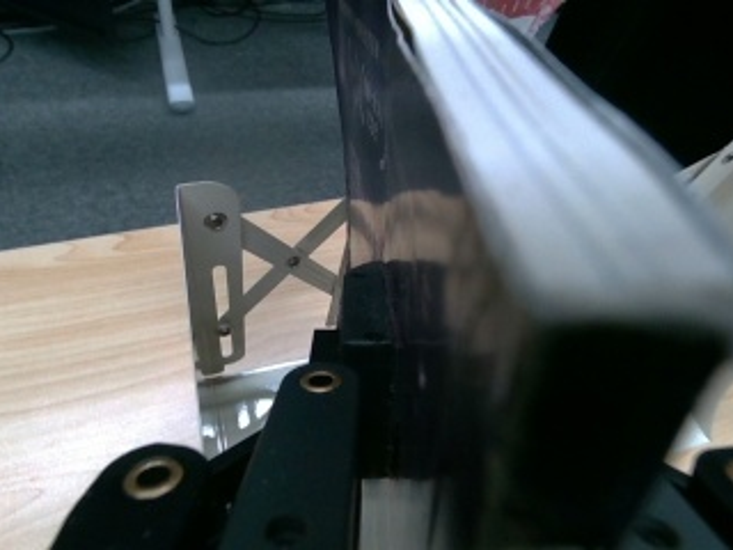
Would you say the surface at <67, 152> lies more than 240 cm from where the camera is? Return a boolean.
false

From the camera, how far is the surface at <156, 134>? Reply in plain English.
About 136.7 cm from the camera.

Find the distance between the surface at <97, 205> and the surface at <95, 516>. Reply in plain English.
approx 130.9 cm

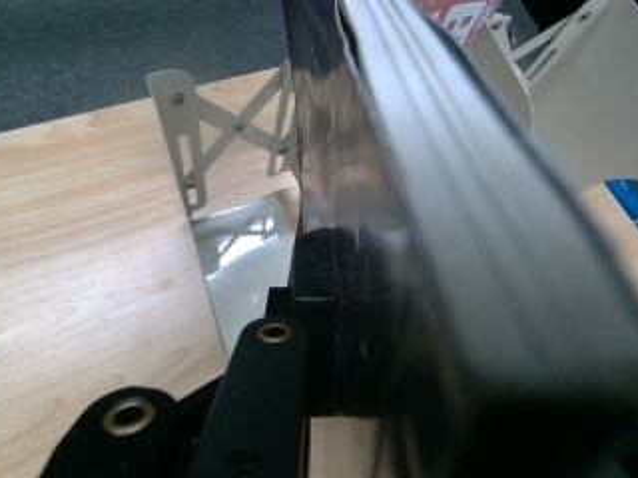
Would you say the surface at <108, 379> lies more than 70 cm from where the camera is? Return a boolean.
false

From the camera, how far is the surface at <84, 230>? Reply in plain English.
About 34.6 cm from the camera.

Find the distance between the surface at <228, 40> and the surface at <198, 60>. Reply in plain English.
approx 12.3 cm

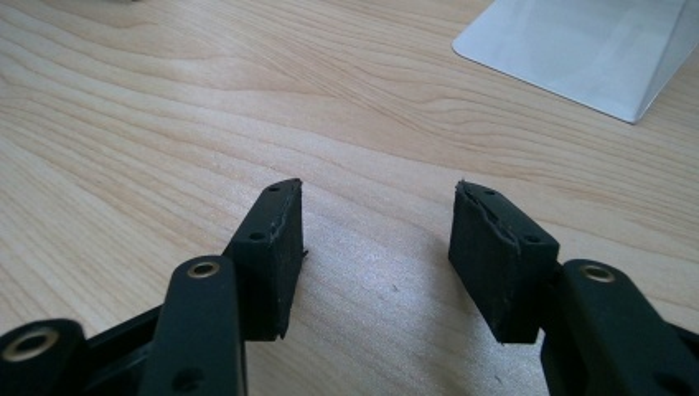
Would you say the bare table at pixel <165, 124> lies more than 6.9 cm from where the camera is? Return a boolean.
true

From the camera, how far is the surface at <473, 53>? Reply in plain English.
About 16.8 cm from the camera.

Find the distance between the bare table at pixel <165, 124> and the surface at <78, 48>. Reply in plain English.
approx 7.5 cm

